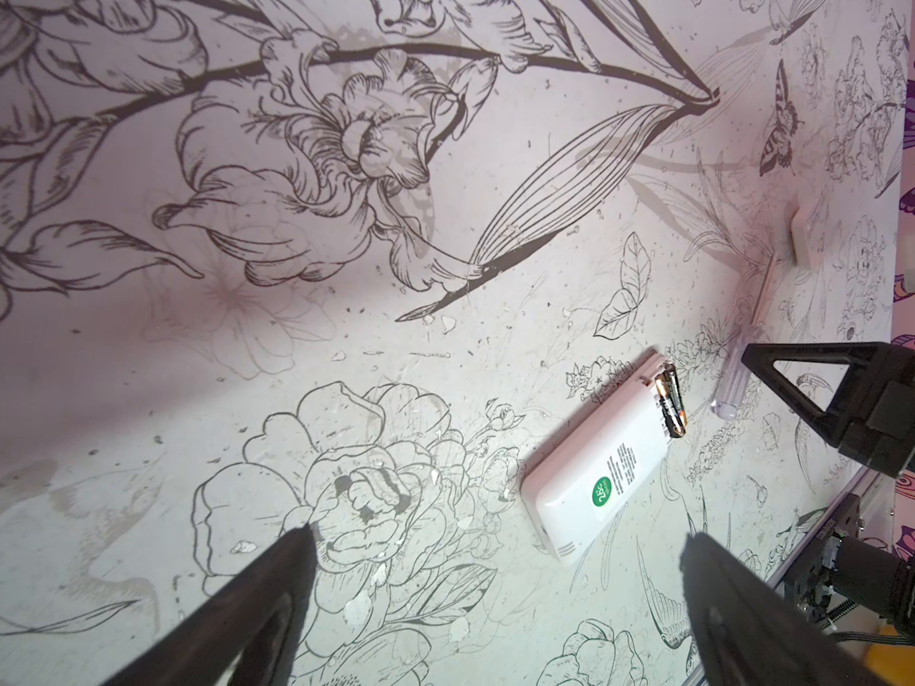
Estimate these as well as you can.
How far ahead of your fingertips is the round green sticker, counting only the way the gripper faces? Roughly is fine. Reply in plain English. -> Measured along the approach axis, the fingertips are short of the round green sticker by 0.09 m.
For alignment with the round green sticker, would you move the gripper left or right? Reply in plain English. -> Relative to the gripper, the round green sticker is on the right.
